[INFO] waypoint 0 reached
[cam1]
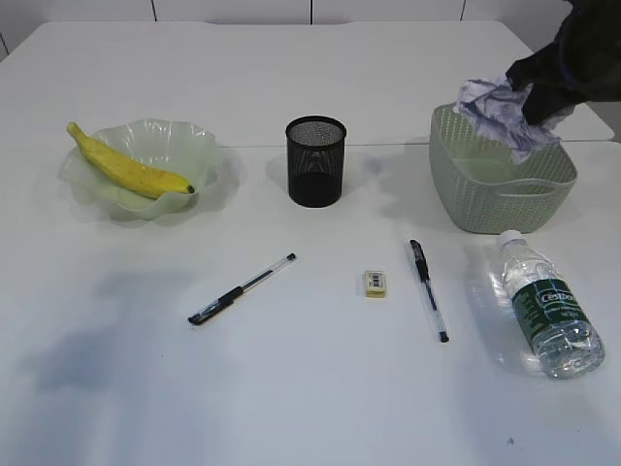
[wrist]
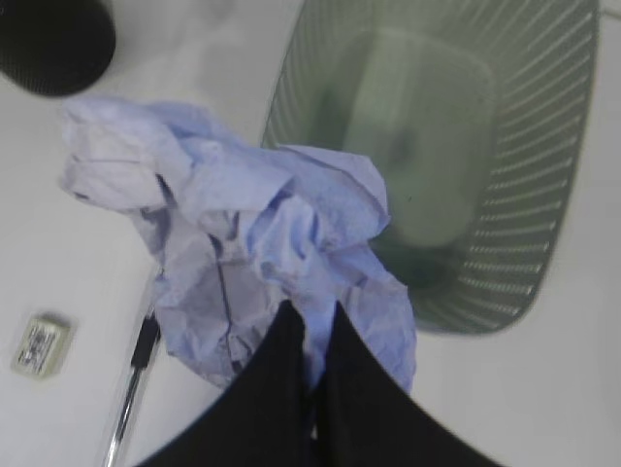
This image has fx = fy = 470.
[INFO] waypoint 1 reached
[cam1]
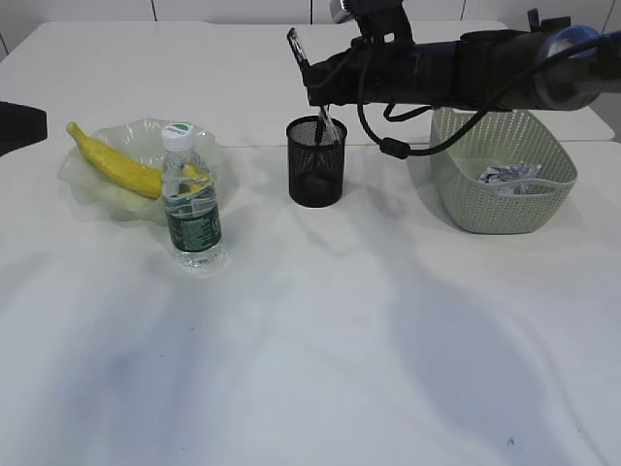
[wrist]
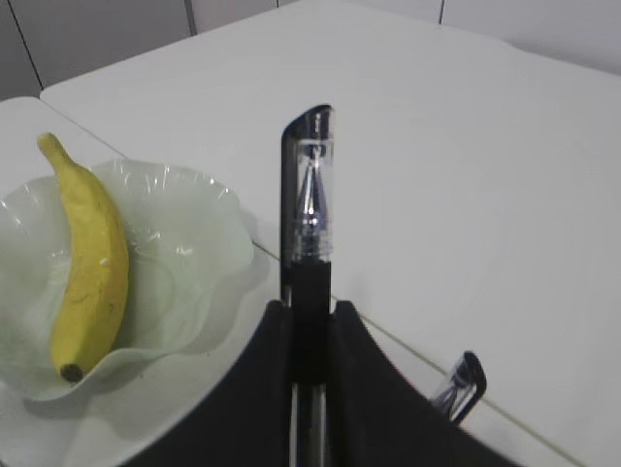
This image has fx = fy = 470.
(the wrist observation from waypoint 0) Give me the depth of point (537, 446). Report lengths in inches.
12.0 inches

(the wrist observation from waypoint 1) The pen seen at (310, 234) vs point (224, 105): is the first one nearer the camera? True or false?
true

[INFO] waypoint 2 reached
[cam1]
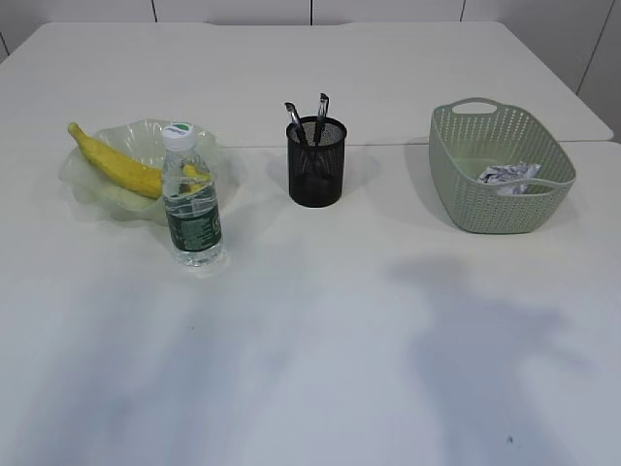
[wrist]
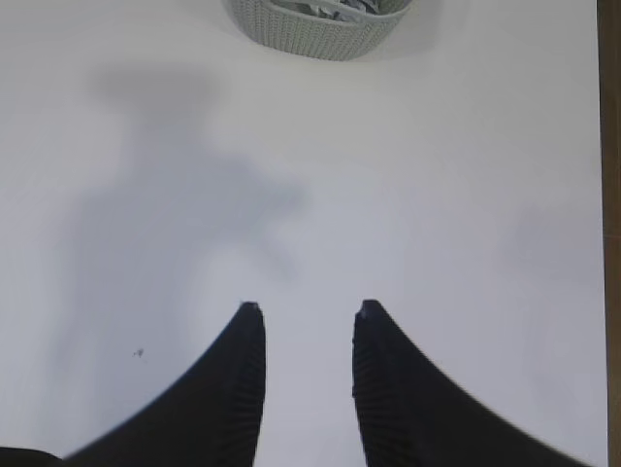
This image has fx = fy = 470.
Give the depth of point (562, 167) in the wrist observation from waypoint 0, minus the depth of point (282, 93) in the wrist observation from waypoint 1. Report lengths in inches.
-16.1 inches

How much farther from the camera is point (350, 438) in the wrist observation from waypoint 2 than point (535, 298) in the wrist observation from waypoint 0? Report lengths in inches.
5.7 inches

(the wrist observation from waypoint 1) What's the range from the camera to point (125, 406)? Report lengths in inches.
12.1 inches

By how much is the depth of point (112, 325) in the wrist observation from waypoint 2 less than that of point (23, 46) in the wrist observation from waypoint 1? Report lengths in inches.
31.3 inches

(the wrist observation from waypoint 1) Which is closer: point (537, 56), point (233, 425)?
point (233, 425)

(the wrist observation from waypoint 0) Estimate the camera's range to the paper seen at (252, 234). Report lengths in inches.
4.1 inches

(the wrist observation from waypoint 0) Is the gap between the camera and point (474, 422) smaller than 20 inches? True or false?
true

